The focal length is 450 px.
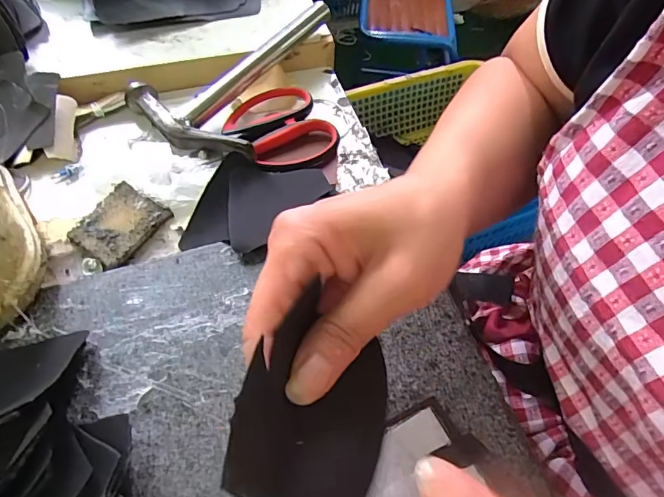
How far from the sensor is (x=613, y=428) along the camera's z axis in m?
0.21

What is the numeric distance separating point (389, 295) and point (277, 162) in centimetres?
24.8

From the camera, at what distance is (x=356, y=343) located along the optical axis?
17.5cm

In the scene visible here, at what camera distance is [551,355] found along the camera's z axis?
10.12 inches

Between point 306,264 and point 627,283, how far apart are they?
13.4 centimetres

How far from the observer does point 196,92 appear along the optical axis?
44.7 cm

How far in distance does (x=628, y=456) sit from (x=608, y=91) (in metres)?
0.17

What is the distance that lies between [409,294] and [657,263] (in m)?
0.10

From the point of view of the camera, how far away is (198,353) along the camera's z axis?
0.916ft

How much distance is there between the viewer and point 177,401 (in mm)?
261

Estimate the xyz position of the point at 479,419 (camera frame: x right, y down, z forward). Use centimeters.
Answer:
(8.6, 10.0, 26.1)

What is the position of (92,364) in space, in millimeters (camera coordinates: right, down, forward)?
(-146, 71, 272)

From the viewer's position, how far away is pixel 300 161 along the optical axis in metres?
0.39

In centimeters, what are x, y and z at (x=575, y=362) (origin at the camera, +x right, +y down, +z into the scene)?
(12.3, 5.8, 22.6)

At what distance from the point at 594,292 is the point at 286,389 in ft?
0.47

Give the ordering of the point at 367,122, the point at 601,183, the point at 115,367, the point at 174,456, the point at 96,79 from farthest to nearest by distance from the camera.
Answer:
the point at 367,122, the point at 96,79, the point at 115,367, the point at 174,456, the point at 601,183

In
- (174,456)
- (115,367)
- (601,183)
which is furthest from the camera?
(115,367)

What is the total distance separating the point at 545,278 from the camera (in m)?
0.24

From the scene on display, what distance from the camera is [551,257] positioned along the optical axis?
0.751 ft

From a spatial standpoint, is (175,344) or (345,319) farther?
(175,344)

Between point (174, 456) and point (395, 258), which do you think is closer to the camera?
point (395, 258)

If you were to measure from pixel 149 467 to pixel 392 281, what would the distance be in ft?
0.57

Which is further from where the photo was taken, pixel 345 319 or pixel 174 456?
pixel 174 456
